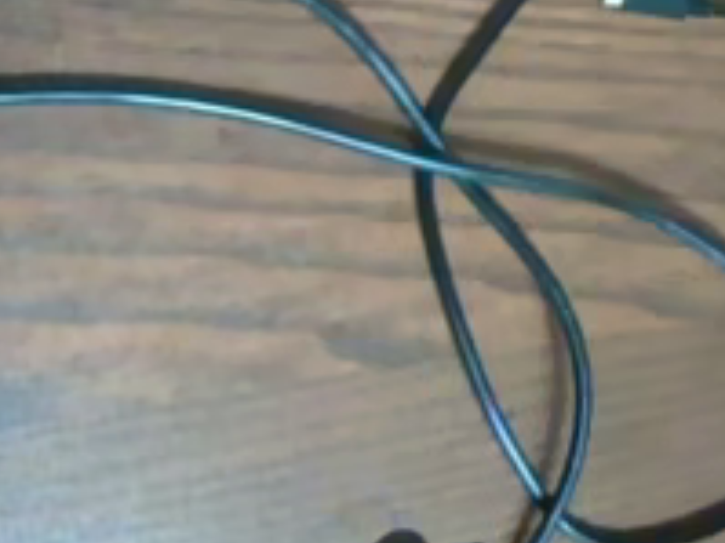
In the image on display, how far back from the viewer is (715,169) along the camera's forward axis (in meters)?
0.340

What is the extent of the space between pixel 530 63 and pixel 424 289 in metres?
0.067

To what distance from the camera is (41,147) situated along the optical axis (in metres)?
0.271

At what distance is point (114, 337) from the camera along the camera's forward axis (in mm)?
277

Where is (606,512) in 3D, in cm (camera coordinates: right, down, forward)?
(6.7, 6.6, 32.5)

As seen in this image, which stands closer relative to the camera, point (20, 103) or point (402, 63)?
point (20, 103)

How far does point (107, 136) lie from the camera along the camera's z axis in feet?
0.904

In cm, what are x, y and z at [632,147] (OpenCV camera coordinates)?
(7.6, -3.5, 32.8)

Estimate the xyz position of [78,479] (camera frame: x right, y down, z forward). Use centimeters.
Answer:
(-5.7, 4.3, 27.4)

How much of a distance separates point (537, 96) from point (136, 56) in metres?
0.102

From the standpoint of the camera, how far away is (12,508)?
270 mm

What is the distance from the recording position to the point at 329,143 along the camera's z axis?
29.4 centimetres

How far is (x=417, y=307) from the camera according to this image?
303 millimetres

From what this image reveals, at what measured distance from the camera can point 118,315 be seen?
0.277 meters

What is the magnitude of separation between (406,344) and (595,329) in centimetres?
5.6

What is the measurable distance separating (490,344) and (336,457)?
48mm

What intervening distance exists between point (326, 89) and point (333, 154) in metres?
0.016

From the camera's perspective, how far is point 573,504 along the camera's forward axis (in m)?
0.321
